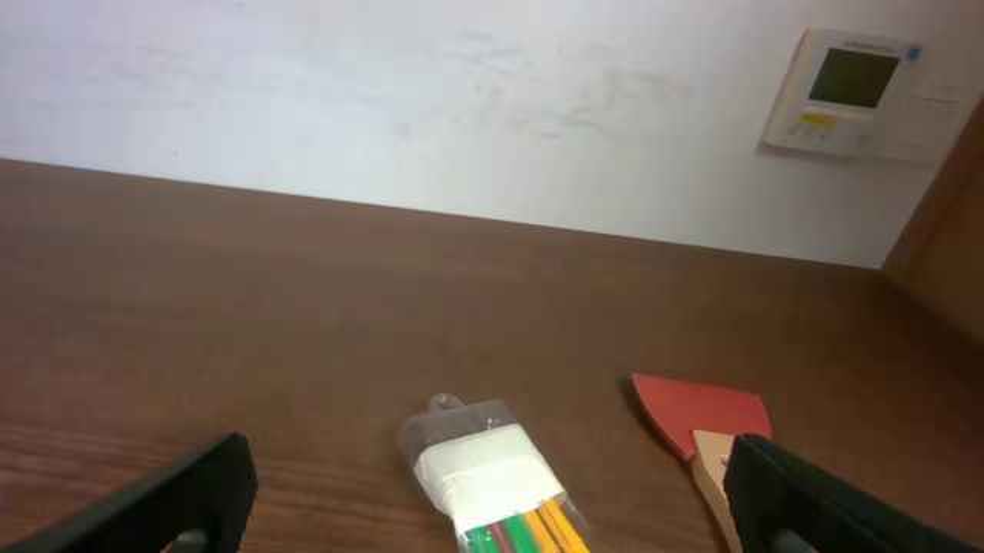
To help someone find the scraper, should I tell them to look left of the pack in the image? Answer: No
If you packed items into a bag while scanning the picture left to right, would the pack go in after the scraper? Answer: No
